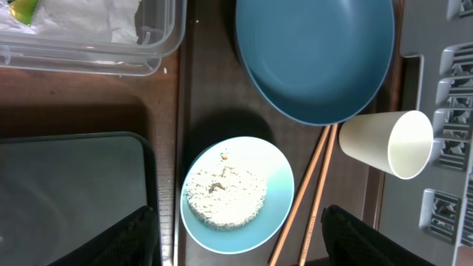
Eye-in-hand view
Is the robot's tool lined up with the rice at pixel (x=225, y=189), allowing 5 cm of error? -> No.
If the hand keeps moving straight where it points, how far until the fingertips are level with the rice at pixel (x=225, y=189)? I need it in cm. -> 14.3 cm.
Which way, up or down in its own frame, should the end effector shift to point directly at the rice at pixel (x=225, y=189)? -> Down.
